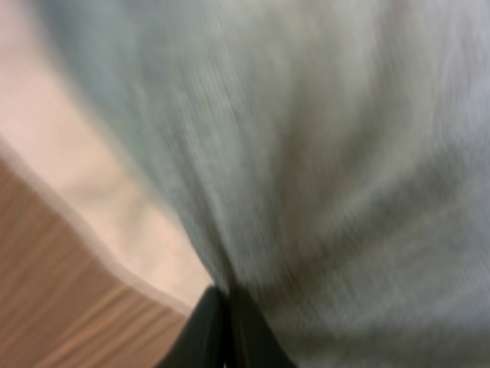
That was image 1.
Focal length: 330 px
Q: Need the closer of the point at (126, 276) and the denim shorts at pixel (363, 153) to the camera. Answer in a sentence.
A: Comparing the point at (126, 276) and the denim shorts at pixel (363, 153), the smaller distance from the camera belongs to the denim shorts at pixel (363, 153).
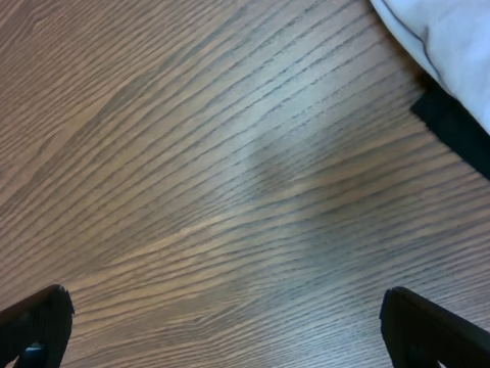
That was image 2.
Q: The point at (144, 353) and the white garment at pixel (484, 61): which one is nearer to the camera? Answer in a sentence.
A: In the comparison between the point at (144, 353) and the white garment at pixel (484, 61), the closer to the camera is the white garment at pixel (484, 61).
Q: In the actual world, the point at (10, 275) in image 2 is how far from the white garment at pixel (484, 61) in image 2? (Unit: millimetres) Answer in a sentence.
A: Measured in 3D, the distance from the point at (10, 275) in image 2 to the white garment at pixel (484, 61) in image 2 is 405mm.
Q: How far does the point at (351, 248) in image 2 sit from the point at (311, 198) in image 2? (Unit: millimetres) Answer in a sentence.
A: Between the point at (311, 198) in image 2 and the point at (351, 248) in image 2, the distance is 45mm.
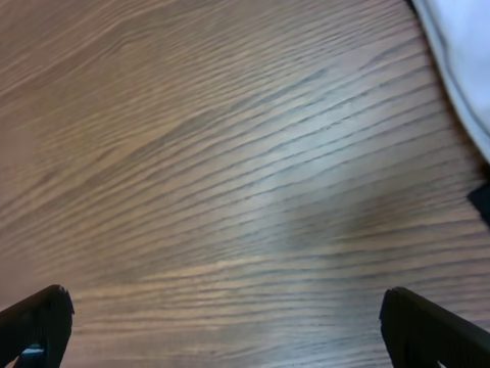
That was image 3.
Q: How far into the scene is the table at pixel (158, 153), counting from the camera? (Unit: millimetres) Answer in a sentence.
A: From the lens, the table at pixel (158, 153) is about 281mm away.
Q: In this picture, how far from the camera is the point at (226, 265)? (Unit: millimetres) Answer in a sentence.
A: The camera sees the point at (226, 265) at a depth of 271mm.
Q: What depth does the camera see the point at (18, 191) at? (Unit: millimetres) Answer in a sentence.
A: The estimated depth of the point at (18, 191) from the camera is 328mm.
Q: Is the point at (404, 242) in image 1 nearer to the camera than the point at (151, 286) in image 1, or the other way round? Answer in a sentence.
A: Between the point at (151, 286) in image 1 and the point at (404, 242) in image 1, the one that comes first in depth is the point at (404, 242) in image 1.
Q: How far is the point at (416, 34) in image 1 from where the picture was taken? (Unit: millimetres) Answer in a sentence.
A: The distance between the camera and the point at (416, 34) in image 1 comes out to 172mm.
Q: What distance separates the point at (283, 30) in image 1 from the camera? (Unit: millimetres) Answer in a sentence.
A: The point at (283, 30) in image 1 has a depth from the camera of 178mm.
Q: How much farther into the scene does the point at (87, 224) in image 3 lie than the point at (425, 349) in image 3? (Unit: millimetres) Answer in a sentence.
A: Subtracting the depth of the point at (425, 349) in image 3 from that of the point at (87, 224) in image 3 gives 228mm.
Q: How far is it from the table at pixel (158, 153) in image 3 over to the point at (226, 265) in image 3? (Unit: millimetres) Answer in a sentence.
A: The 3D distance between the table at pixel (158, 153) in image 3 and the point at (226, 265) in image 3 comes to 110mm.
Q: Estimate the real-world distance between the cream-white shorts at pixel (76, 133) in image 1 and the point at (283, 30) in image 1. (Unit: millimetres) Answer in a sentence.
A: Taking depth into account, the cream-white shorts at pixel (76, 133) in image 1 and the point at (283, 30) in image 1 are 136mm apart.
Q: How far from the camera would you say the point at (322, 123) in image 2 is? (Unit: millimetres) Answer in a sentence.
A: The point at (322, 123) in image 2 is at a depth of 225mm.
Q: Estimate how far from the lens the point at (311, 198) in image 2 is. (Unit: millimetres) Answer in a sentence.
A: The range from the camera to the point at (311, 198) in image 2 is 236mm.
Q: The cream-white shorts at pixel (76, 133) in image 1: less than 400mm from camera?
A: yes
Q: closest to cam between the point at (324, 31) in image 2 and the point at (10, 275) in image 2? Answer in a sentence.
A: Of the two, the point at (324, 31) in image 2 and the point at (10, 275) in image 2, the one nearest the camera is the point at (324, 31) in image 2.
